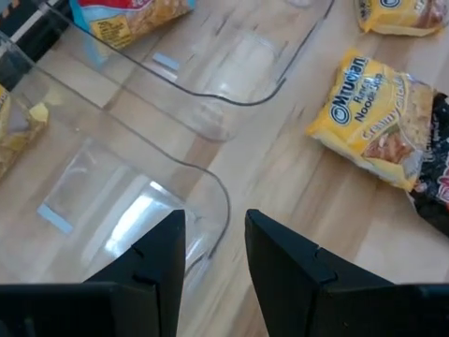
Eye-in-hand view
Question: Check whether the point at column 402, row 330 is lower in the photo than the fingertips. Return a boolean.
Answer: True.

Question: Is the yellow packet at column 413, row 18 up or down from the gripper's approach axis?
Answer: Up.

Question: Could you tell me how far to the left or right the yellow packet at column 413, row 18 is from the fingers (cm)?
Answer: Right: 25.8 cm.

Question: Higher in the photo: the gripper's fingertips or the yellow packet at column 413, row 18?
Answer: The yellow packet at column 413, row 18.

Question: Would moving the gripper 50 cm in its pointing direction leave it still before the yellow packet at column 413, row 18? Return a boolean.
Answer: False

